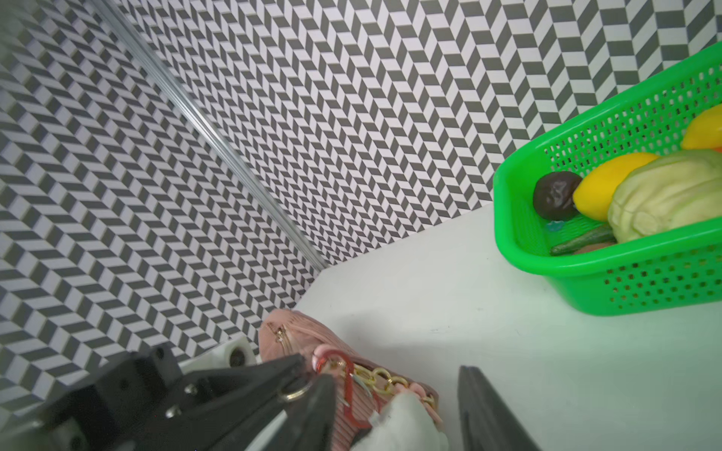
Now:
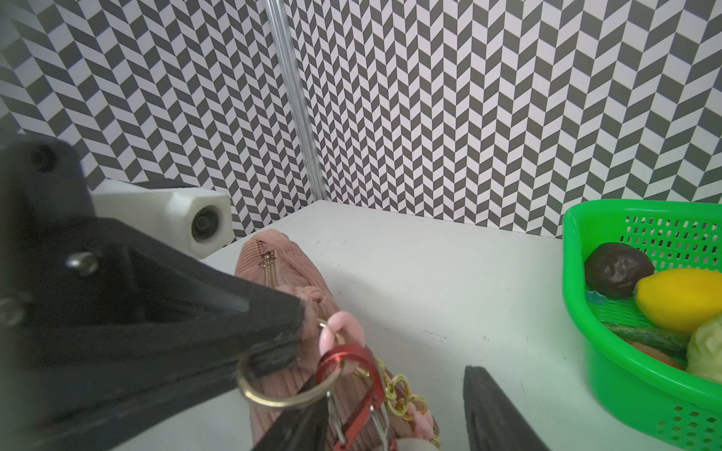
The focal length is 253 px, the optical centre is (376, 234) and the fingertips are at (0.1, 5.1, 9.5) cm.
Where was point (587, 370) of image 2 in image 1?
[561, 290]
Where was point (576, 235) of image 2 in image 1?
[503, 191]
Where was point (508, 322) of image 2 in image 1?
[495, 286]
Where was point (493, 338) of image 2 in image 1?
[486, 306]
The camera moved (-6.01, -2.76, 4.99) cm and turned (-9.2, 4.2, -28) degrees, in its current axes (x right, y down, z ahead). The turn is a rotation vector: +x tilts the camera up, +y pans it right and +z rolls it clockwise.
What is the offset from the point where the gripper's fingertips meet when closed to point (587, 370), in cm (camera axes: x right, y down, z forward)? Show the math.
Match in image 1: (561, 290)
Lens distortion: small
Without the rotation = (561, 290) rotated by (9.2, -4.2, 28) degrees = (493, 317)
Parallax in x = 493 − 587 = -94 px
Pixels from centre = 493 − 376 = 117 px
Depth = (focal length × move right − pixels from centre × move ahead) / parallax = (253 × (-6.01) − 117 × 4.99) / (-94) = (-1520.53 − 583.83) / (-94) = -2104.36 / (-94) = 22.4 cm
Right of the camera ≈ 18.8 cm
Down from the camera ≈ 11.4 cm
From the fingertips = (right, down, depth) − fingertips = (18.8, 11.4, 22.4) − (0.1, 5.1, 9.5) = (18.7, 6.3, 12.9) cm
Would closing now pinch that exact spot? no
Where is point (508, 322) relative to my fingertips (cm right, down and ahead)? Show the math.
Match in image 1: (495, 286)
Lens distortion: small
Without the rotation = (495, 286) rotated by (9.2, -4.2, 28) degrees = (444, 288)
Parallax in x = 444 − 508 = -64 px
Pixels from centre = 444 − 376 = 68 px
Depth = (focal length × move right − pixels from centre × move ahead) / parallax = (253 × (-6.01) − 68 × 4.99) / (-64) = (-1520.53 − 339.32) / (-64) = -1859.85 / (-64) = 29.1 cm
Right of the camera ≈ 15.2 cm
Down from the camera ≈ 9.4 cm
From the fingertips = (right, down, depth) − fingertips = (15.2, 9.4, 29.1) − (0.1, 5.1, 9.5) = (15.1, 4.3, 19.6) cm
Would closing now pinch that exact spot? no
